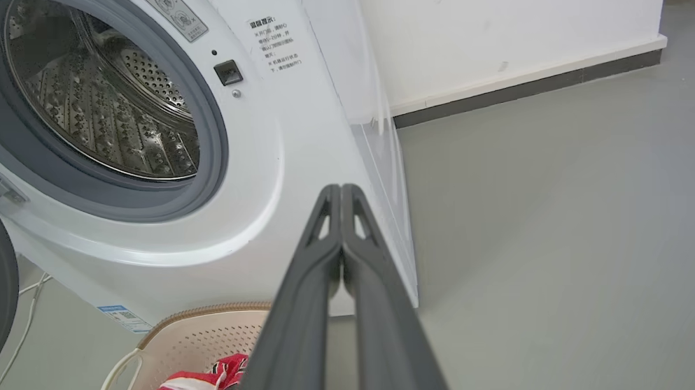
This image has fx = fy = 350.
<question>How far is the surface at column 178, row 282 from where the picture was taken in mm?</question>
<answer>577 millimetres</answer>
<question>Which is at less depth: the surface at column 236, row 228 or the surface at column 646, row 235?</question>
<answer>The surface at column 236, row 228</answer>
<question>Which of the surface at column 589, row 184 and the surface at column 167, row 50 is at the greater distance from the camera?</question>
<answer>The surface at column 589, row 184</answer>
<question>Is the surface at column 199, row 52 more remote from the camera than the surface at column 152, row 228? True or false?</question>
<answer>False</answer>
<question>Give the 3D distance separating the surface at column 167, row 50 and the surface at column 152, row 228. (in mm)</question>
<answer>302 millimetres</answer>
